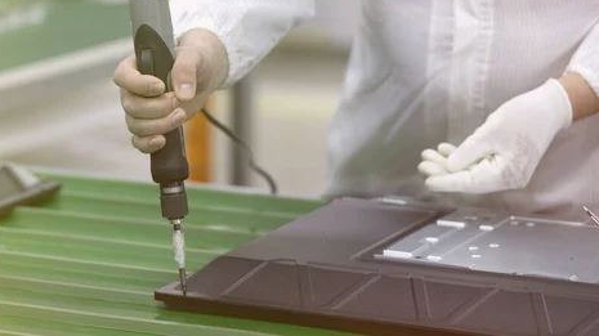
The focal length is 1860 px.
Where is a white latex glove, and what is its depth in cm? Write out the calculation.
Position in the image: (501, 144)
Opposite edges: (430, 189), (568, 101)
Apparent size = sqrt((568 - 430)**2 + (189 - 101)**2) = 164 px
Actual size ~ 16.5 cm
Depth = focal length * actual size / apparent size = 1860 * 16.5 / 164 = 187.1 cm
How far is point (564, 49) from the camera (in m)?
2.018
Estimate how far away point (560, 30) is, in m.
2.014
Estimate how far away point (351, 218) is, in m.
1.882
